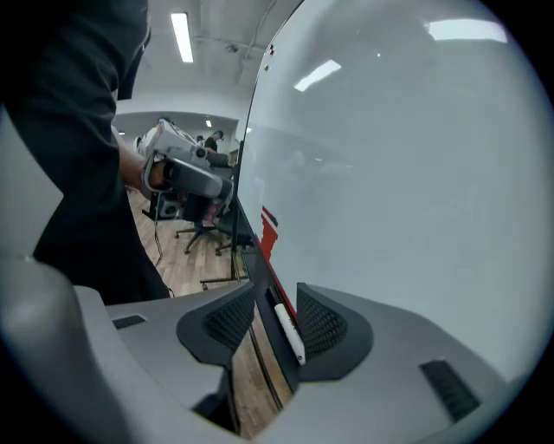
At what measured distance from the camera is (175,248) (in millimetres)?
1215

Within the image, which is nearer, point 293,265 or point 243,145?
point 293,265

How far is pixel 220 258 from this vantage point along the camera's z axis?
1335mm

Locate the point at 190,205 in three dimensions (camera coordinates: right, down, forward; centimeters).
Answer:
(-12.9, -2.2, 17.3)

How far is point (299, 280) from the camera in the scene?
175 millimetres

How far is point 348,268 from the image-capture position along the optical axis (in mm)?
109

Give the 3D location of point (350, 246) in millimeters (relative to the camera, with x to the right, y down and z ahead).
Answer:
(65, 24, 109)

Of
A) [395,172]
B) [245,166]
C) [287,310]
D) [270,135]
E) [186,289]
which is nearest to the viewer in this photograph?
[395,172]

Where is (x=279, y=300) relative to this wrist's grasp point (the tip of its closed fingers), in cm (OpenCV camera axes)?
(0.9, 8.3, 9.6)

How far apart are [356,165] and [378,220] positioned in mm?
53

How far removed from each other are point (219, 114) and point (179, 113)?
1.10 metres

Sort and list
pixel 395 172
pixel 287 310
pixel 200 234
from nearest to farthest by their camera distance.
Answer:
1. pixel 395 172
2. pixel 287 310
3. pixel 200 234

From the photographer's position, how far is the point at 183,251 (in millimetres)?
1222

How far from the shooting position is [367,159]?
9.2cm

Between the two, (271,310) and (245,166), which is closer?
(271,310)

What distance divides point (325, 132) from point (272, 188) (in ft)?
0.53

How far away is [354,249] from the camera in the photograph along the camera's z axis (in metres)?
0.10

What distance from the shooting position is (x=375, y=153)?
0.279 ft

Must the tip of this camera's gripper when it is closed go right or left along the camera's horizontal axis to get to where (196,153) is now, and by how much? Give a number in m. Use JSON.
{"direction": "left", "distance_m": 0.127}

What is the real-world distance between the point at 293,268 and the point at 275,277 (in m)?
0.07

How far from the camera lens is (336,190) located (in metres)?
0.12

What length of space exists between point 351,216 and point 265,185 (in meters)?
0.24

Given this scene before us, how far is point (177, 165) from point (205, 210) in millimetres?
72

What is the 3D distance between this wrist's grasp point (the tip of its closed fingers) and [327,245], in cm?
7.1

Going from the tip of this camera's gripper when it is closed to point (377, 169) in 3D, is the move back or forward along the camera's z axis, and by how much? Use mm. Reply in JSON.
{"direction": "back", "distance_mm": 22}

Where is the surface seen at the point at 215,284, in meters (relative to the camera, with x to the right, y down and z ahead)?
(-0.555, 0.571, 1.026)

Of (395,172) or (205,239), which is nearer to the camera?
(395,172)
